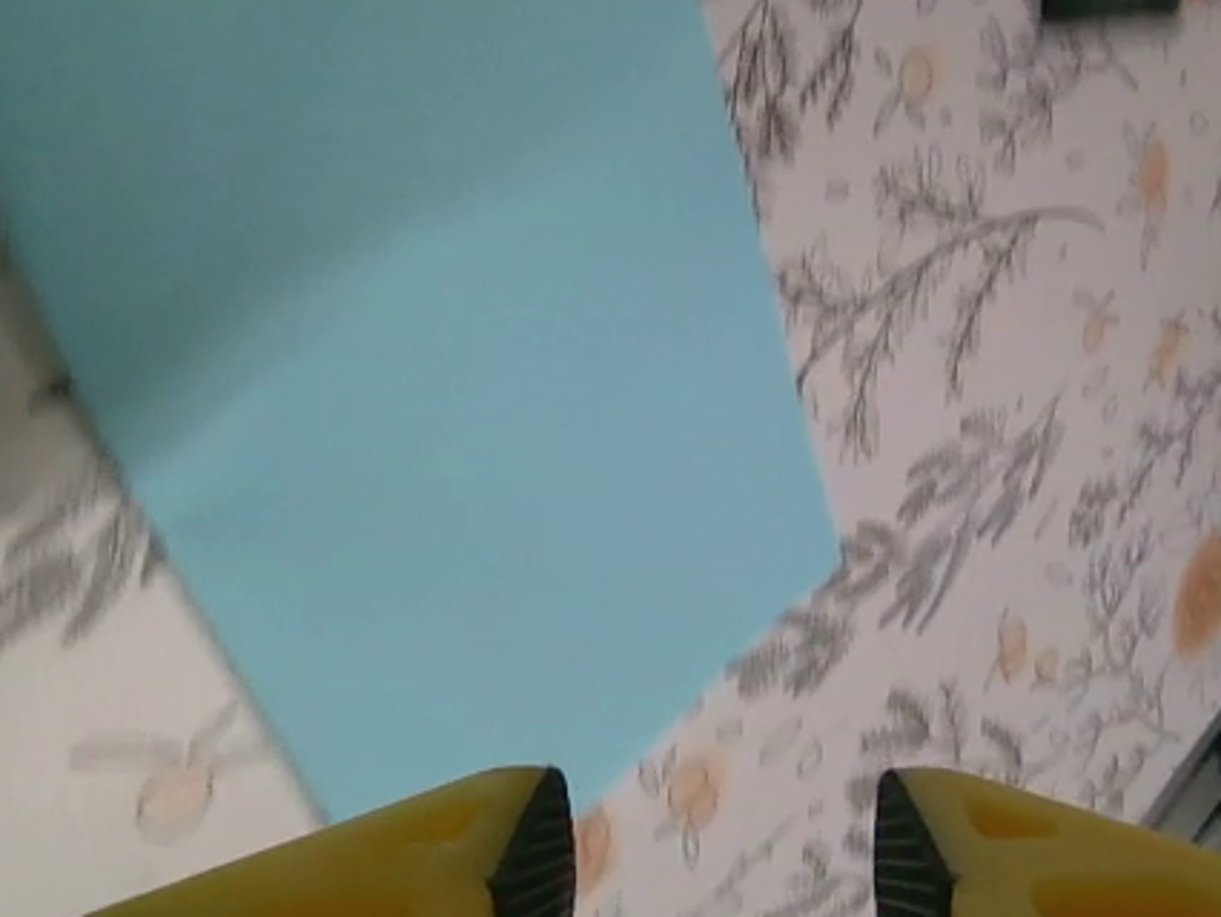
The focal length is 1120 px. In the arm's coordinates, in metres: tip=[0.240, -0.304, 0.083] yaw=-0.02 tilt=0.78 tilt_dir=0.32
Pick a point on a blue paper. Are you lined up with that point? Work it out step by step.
Blue paper: pixel (339, 113)
Going straight down, the gripper lands at: (354, 598)
Error right in the image ≈ 0.003 m
Error up in the image ≈ 0.060 m
Image right, in the arm's axes = (cos(yaw), sin(yaw)) = (cos(-0.02), sin(-0.02)) = (1.000, -0.020)
Image up, in the arm's axes = (-sin(yaw), cos(yaw)) = (0.020, 1.000)
Move = error right · image right + error up · image up = 0.003 · (1.000, -0.020) + 0.060 · (0.020, 1.000) = (0.004, 0.060) m
Target = tip + move = (0.240, -0.304) + (0.004, 0.060) = (0.244, -0.244) m
Length of the move = √(0.004² + 0.060²) = 0.060 m
Lined up (within 0.02 m)? 0.060 ≥ 0.02, so no
